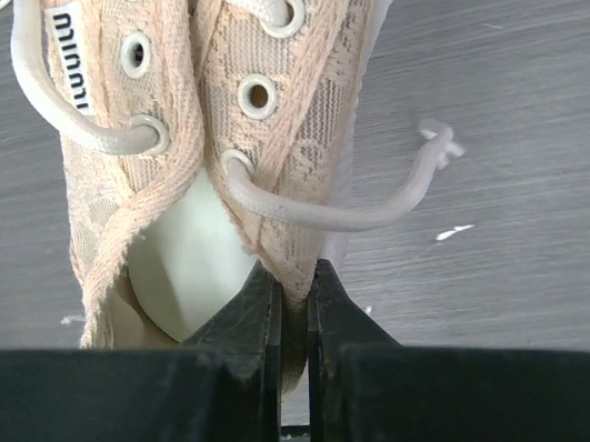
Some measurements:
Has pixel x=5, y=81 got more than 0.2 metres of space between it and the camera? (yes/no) yes
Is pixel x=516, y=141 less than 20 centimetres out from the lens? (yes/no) no
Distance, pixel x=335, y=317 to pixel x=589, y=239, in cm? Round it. approx 31 centimetres
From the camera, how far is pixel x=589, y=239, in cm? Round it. Estimated at 33 centimetres.
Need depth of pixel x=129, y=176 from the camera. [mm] Its depth is about 115 millimetres.
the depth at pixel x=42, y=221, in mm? 427 millimetres from the camera.
